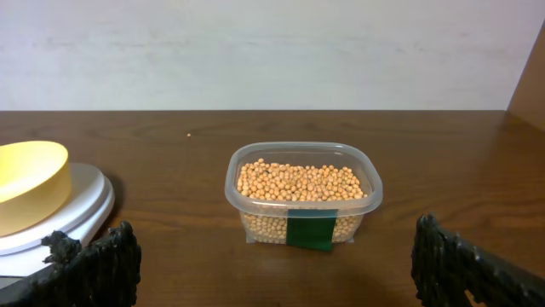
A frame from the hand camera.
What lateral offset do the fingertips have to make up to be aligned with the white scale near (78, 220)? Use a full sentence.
In the left-right direction, the white scale near (78, 220) is displaced from the claw by 20.1 cm to the left.

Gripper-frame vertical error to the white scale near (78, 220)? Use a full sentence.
The TCP, moving up or down in the gripper frame to center on the white scale near (78, 220), needs to go 11.3 cm down.

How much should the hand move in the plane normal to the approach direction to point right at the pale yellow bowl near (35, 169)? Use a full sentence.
In the gripper frame, pointing the fingers straight at the pale yellow bowl near (35, 169) calls for a shift of 27.8 cm to the left and 8.2 cm down.

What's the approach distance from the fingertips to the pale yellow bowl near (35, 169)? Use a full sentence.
The fingertips would come level with the pale yellow bowl near (35, 169) after a forward move of 21.2 cm.

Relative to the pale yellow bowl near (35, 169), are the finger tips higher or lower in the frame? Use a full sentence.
The finger tips are lower in the frame.

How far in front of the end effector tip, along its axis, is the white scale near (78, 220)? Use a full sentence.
The approach depth from the fingertips to the white scale near (78, 220) is about 15.8 cm.

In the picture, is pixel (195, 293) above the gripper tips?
No.

